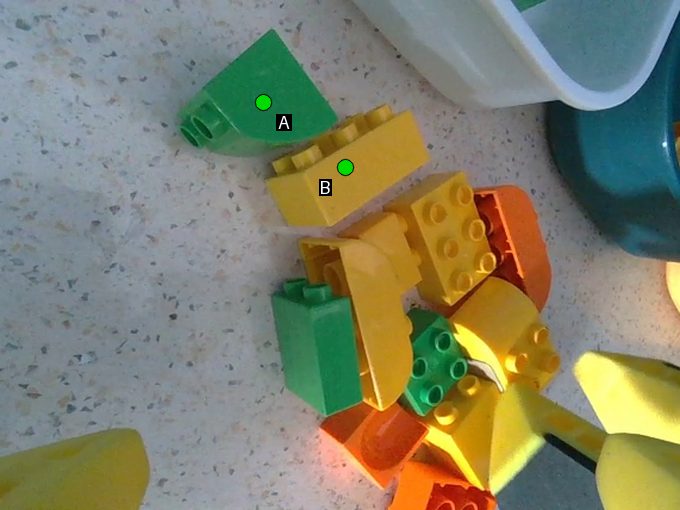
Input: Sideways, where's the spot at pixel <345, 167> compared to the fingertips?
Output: Left: 9 mm
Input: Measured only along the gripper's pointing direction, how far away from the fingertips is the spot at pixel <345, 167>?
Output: 80 mm
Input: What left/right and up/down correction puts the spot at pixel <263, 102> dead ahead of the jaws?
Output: Left: 31 mm, then up: 59 mm
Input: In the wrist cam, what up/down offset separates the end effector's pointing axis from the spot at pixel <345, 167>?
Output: Up: 39 mm
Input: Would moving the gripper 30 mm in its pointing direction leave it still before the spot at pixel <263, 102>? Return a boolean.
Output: True
